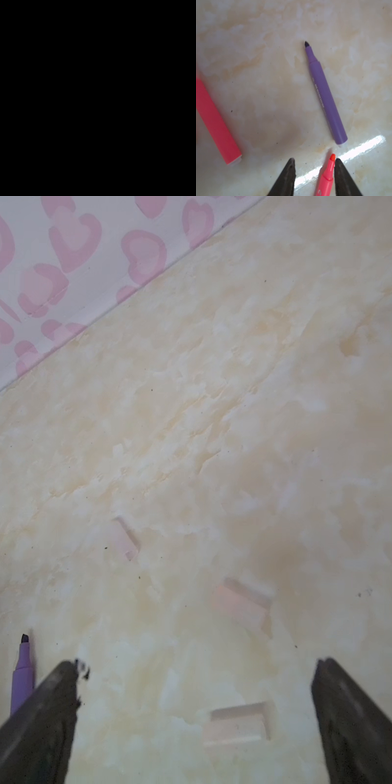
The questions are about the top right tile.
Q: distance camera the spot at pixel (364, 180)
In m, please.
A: About 0.14 m
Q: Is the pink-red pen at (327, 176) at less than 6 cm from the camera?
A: No
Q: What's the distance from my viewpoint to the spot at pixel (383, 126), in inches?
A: About 5 in
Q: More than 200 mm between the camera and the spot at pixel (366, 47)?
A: No
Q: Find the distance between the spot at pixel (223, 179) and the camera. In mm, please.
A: About 153 mm
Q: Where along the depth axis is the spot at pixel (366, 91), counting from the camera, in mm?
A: About 141 mm
